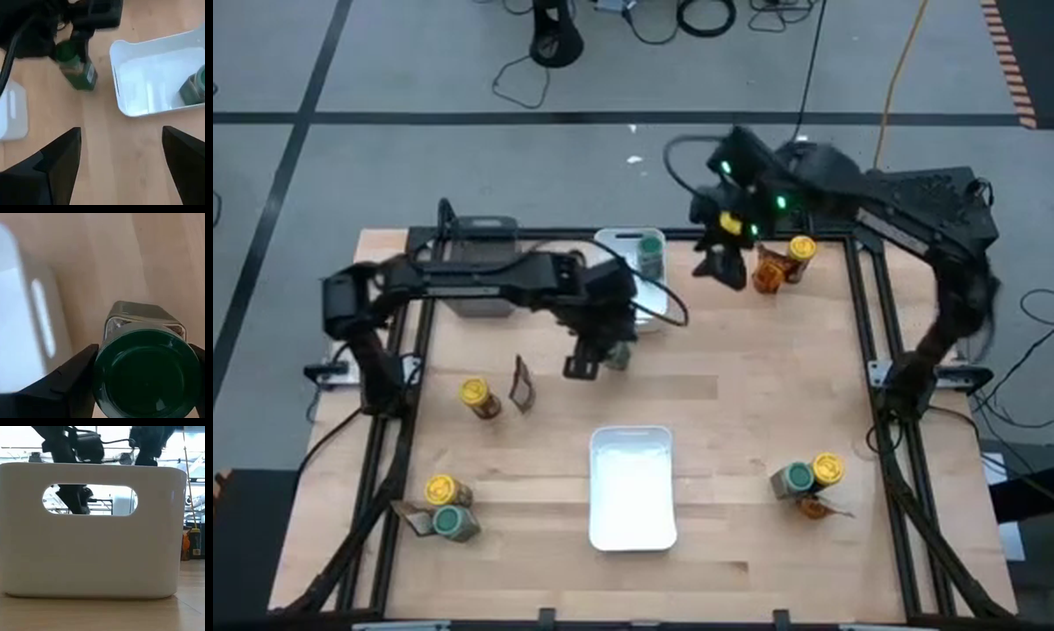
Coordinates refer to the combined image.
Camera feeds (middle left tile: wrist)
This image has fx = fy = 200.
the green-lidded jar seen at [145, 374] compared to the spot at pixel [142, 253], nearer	the green-lidded jar seen at [145, 374]
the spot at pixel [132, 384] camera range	3 inches
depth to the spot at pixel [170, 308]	8 inches
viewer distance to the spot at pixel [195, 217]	8 inches
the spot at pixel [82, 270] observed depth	8 inches
